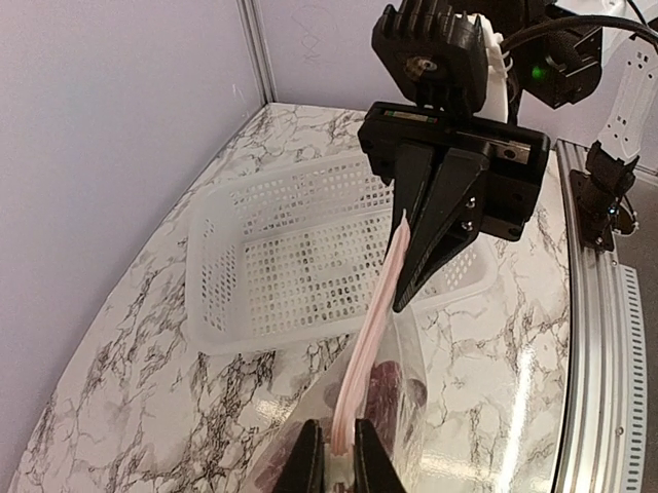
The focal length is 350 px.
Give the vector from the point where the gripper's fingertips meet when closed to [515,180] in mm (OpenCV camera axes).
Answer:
(90, -90, 64)

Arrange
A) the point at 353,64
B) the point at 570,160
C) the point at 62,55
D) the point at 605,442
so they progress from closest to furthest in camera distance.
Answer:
the point at 605,442 < the point at 62,55 < the point at 570,160 < the point at 353,64

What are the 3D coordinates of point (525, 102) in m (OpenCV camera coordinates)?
(0.414, -0.329, 0.628)

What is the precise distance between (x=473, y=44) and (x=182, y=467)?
1.559 feet

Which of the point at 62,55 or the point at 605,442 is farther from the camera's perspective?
the point at 62,55

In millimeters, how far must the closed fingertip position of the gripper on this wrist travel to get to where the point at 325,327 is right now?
242

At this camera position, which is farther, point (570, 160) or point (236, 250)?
point (570, 160)

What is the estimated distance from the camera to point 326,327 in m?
0.33

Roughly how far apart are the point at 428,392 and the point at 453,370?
43 millimetres

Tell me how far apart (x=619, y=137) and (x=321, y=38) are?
629 millimetres

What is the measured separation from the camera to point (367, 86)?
73.9 centimetres

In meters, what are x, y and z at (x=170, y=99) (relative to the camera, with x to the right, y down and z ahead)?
(-0.312, -0.291, 0.559)

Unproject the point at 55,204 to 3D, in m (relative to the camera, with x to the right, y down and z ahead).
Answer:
(-0.414, -0.072, 0.393)

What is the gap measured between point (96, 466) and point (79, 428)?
0.219 feet

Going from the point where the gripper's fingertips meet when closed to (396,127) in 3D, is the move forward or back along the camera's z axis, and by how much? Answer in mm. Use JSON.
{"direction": "forward", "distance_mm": 74}

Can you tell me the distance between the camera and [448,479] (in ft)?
1.03

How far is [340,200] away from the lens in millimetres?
553

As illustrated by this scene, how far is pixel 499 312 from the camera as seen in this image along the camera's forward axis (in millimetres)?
431

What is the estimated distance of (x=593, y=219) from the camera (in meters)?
0.49

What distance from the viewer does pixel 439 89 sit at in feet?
0.40

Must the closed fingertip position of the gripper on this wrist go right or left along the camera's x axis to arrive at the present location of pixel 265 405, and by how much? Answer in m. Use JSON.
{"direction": "left", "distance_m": 0.086}

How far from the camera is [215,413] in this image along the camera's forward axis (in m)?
0.39

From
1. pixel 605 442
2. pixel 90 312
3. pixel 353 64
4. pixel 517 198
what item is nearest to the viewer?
pixel 517 198

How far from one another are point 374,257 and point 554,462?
0.37m

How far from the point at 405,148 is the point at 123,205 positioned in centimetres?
54.1

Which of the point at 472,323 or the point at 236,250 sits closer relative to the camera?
the point at 472,323

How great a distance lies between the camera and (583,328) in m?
0.40
